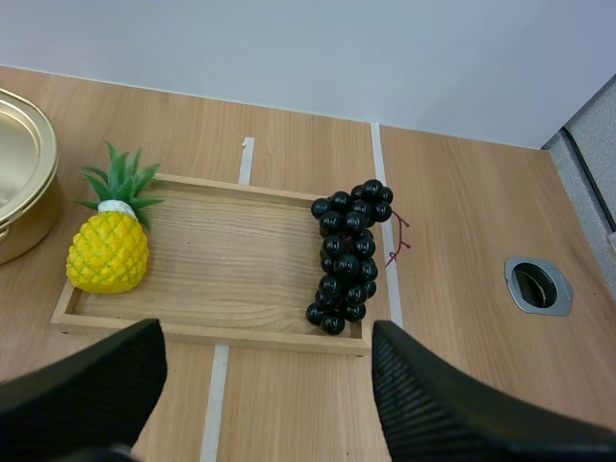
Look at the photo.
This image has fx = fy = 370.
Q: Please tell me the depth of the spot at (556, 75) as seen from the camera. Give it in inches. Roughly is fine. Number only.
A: 18
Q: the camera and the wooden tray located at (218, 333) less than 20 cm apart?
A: no
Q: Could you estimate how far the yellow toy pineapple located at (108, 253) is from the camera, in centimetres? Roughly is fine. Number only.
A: 28
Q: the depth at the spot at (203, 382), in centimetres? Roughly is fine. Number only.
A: 31
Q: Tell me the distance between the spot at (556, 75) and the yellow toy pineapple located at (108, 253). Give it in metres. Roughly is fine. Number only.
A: 0.52
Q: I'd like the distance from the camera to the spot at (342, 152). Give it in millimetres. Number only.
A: 474
